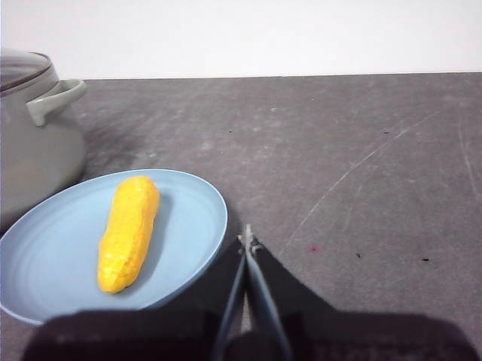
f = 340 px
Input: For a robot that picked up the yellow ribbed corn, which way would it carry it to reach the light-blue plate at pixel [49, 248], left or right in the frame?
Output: left
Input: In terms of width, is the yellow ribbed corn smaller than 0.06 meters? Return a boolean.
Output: true
